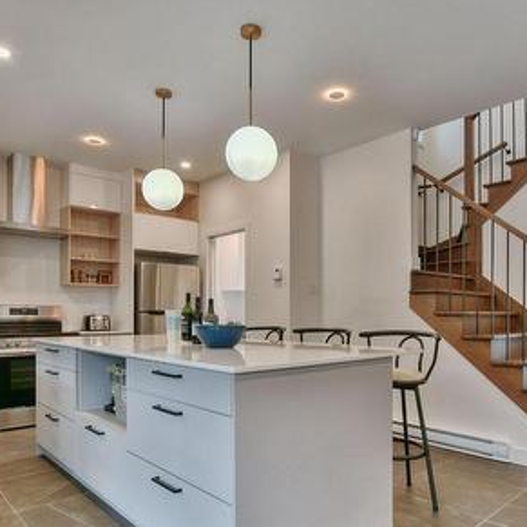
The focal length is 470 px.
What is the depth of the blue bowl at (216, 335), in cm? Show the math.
Edge pixels: (195, 332), (244, 331)
Actual size ≈ 24.2 cm
Apparent size = √((244 - 195)² + (332 - 331)²) = 49 px
Distance = focal length × actual size / apparent size = 470 × 24.2 / 49 = 232.1 cm
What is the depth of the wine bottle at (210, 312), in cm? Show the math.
Edge pixels: (212, 298), (208, 323)
Actual size ≈ 13.6 cm
Apparent size = √((212 - 208)² + (323 - 298)²) = 25 px
Distance = focal length × actual size / apparent size = 470 × 13.6 / 25 = 255.7 cm
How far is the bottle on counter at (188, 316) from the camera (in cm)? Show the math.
Edge pixels: (188, 292), (188, 341)
Actual size ≈ 29.1 cm
Apparent size = 341 - 292 = 49 px
Distance = focal length × actual size / apparent size = 470 × 29.1 / 49 = 279.1 cm
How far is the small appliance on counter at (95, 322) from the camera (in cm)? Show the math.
Edge pixels: (82, 322), (111, 322)
Actual size ≈ 32.7 cm
Apparent size = 111 - 82 = 29 px
Distance = focal length × actual size / apparent size = 470 × 32.7 / 29 = 530.0 cm
